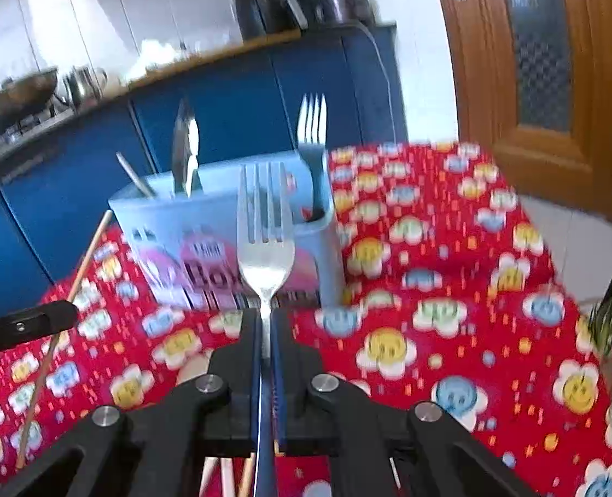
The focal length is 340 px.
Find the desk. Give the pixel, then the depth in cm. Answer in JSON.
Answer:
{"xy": [425, 291], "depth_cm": 26.8}

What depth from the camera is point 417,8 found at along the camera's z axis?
1.15 metres

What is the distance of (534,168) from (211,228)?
146.5cm

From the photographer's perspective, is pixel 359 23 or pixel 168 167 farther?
pixel 359 23

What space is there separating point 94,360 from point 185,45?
4.422ft

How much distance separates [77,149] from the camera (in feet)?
2.02

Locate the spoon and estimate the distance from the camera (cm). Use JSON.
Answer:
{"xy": [186, 151], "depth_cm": 27.6}

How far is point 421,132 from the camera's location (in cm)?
153.7

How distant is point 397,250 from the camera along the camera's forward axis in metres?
0.30

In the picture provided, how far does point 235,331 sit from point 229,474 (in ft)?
0.40

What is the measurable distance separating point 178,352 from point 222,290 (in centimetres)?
6.5

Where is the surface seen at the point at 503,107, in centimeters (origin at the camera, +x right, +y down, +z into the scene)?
(86.0, -57.4, 115.6)

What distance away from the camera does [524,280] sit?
255 millimetres

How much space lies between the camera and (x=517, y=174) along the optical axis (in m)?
1.26

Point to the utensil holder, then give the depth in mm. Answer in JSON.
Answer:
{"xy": [174, 225], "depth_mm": 247}

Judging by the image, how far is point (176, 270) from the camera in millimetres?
271

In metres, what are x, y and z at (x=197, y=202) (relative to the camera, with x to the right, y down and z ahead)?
(-0.077, -0.033, 0.230)

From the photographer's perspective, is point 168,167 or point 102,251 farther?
point 168,167

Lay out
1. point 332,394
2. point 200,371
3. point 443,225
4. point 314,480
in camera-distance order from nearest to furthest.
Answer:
1. point 332,394
2. point 314,480
3. point 200,371
4. point 443,225

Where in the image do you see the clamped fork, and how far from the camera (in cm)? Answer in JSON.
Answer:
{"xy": [265, 236], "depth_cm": 13.9}

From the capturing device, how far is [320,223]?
236 millimetres
